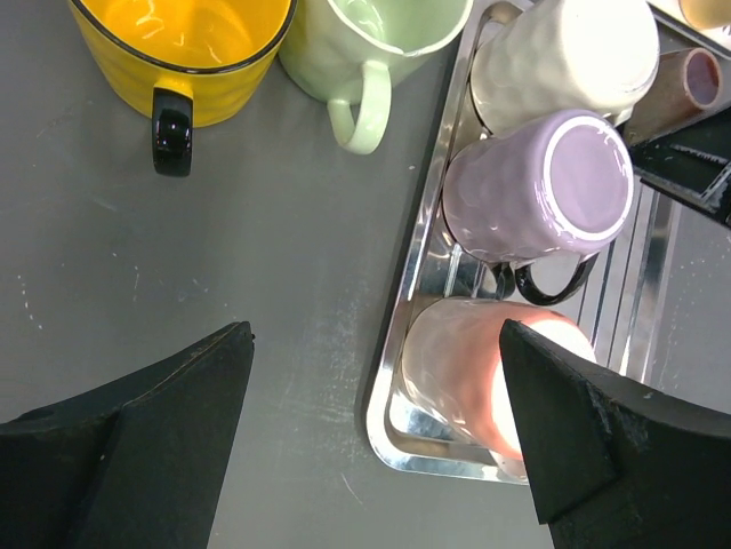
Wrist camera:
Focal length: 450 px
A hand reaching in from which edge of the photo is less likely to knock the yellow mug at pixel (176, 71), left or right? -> Right
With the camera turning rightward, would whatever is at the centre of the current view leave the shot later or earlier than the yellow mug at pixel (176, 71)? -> Later
